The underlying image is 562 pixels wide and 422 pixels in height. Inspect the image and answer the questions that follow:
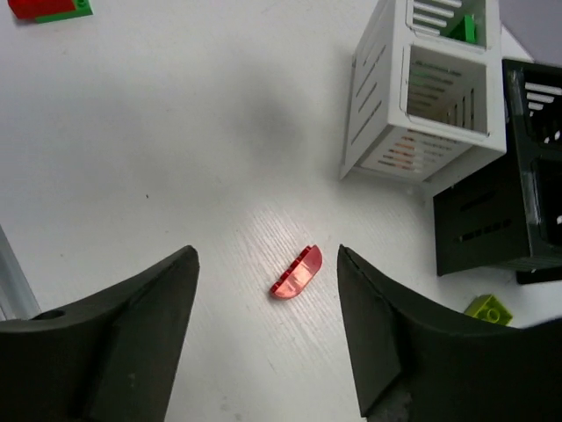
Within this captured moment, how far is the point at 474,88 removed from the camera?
12.59 inches

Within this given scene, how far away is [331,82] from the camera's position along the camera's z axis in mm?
439

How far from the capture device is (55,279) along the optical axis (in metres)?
0.329

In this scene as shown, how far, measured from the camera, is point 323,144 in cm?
41.1

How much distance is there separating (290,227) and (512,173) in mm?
211

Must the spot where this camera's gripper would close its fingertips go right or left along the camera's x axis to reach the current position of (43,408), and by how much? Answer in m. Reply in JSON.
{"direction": "left", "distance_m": 0.035}

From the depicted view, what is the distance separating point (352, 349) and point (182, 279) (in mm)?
66

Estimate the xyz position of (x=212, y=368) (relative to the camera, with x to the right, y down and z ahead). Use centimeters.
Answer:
(-6.6, 14.5, 32.5)

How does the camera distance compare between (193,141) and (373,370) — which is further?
(193,141)

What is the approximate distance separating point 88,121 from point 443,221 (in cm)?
41.2

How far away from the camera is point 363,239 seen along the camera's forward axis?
15.08 inches

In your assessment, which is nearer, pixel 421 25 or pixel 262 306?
pixel 262 306

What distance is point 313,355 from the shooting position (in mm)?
341

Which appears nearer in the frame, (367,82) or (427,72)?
(427,72)

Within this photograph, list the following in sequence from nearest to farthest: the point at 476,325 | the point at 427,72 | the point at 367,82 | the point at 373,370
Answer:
the point at 476,325 < the point at 373,370 < the point at 427,72 < the point at 367,82

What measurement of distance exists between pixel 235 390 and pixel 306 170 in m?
0.242

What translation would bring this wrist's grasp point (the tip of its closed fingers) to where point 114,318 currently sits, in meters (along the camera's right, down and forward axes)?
(-0.031, 0.006, -0.073)

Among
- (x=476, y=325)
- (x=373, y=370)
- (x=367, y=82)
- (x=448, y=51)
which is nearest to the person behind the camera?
(x=476, y=325)

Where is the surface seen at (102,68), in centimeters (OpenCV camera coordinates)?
(-21.1, -17.4, 40.1)

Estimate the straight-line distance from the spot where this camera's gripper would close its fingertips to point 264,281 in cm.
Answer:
21.2

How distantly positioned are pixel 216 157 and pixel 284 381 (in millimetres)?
245

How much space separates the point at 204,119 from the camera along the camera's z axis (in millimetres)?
399

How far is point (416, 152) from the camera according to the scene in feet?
1.063

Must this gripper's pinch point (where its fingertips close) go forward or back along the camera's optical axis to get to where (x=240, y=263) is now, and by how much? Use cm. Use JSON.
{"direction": "forward", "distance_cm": 20.8}

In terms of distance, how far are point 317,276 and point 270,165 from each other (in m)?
0.135

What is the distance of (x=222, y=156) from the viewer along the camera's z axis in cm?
38.9

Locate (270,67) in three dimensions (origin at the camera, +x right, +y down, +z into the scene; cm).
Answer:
(-1.3, -18.8, 43.3)
